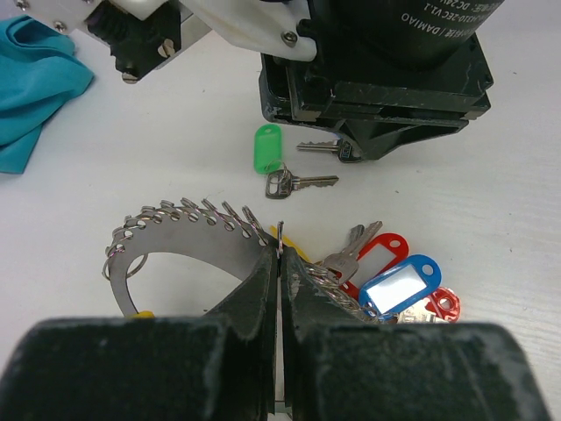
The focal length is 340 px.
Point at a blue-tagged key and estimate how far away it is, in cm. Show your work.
Position in the image: (414, 278)
Opposite edges: (367, 306), (437, 264)
Apparent size = √((437 - 367)² + (306 - 264)²) = 82 px
Physical size ≈ 4.4 cm
Depth = focal length × physical size / apparent size = 340 × 4.4 / 82 = 18.2 cm
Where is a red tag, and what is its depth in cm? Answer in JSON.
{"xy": [443, 303], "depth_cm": 18.0}
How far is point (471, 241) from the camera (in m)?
0.195
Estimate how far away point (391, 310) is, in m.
0.176
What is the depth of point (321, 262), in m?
0.207
